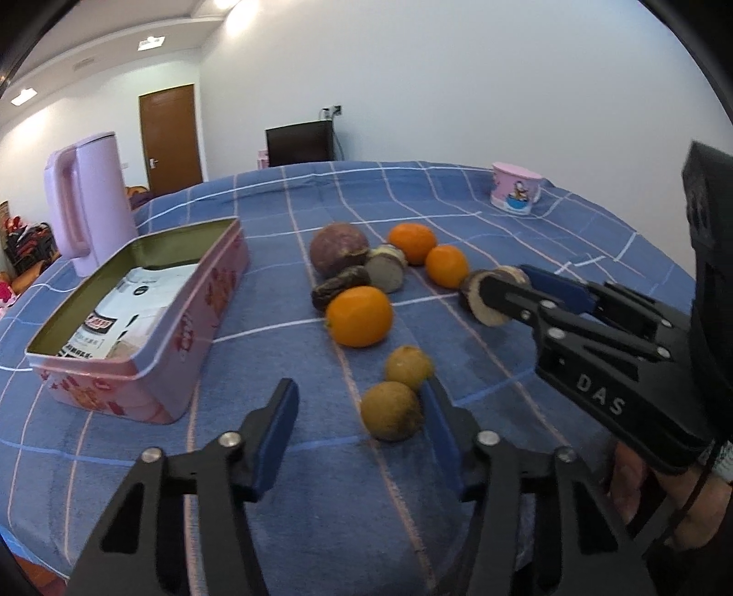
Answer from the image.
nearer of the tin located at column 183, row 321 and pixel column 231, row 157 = tin located at column 183, row 321
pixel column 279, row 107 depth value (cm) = 178
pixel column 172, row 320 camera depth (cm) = 13
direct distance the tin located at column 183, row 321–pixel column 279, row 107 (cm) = 243
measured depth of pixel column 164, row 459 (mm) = 61
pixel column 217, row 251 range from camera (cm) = 19
